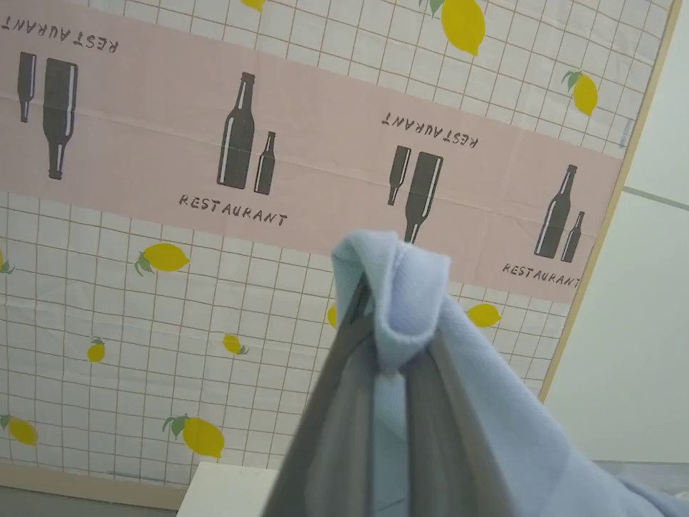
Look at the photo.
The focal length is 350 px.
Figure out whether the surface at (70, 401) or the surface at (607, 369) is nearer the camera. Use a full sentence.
Between the surface at (70, 401) and the surface at (607, 369), the nearer to the camera turns out to be the surface at (70, 401).

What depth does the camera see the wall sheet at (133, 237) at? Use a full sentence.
The wall sheet at (133, 237) is at a depth of 61.7 cm.

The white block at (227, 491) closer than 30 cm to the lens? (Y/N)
N

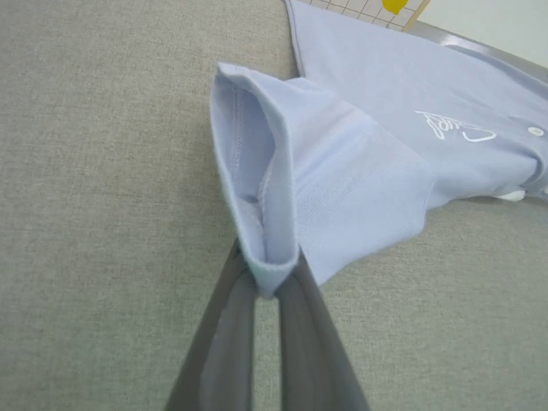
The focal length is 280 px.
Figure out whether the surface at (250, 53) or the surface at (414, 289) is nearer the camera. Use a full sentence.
Between the surface at (250, 53) and the surface at (414, 289), the nearer to the camera turns out to be the surface at (414, 289).

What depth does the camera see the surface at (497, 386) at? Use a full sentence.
The surface at (497, 386) is at a depth of 19.2 cm.

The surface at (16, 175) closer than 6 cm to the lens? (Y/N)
N

